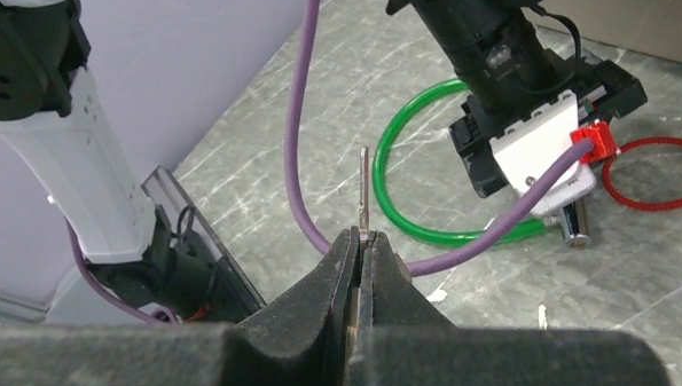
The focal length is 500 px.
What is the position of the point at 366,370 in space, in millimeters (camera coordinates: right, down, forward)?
(2, 11, 32)

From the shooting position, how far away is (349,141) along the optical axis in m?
0.602

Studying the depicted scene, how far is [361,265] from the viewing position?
0.112 metres

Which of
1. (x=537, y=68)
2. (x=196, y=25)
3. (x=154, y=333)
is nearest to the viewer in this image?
(x=154, y=333)

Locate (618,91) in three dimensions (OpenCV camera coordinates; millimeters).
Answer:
(173, -64, 295)

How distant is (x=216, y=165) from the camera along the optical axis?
744mm

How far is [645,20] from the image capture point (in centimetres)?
37.8

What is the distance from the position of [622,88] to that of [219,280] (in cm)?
47.1

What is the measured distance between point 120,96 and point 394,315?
762mm

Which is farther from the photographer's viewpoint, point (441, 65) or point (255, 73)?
point (255, 73)

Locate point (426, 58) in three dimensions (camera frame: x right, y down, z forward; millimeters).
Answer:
(105, -163, 593)

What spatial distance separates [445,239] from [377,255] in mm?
342

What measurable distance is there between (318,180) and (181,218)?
0.222 metres

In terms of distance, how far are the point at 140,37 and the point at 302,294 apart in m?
0.731

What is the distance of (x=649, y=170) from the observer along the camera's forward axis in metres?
0.377

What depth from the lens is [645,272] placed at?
34.5 cm

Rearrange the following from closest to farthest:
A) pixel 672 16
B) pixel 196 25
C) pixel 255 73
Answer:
pixel 672 16
pixel 196 25
pixel 255 73

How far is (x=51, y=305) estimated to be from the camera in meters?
0.812

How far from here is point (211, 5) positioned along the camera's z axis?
755 mm

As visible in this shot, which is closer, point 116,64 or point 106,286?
point 106,286

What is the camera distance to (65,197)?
41.8cm

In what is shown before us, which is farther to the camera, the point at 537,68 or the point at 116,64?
the point at 116,64

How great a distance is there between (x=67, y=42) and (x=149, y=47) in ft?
1.400
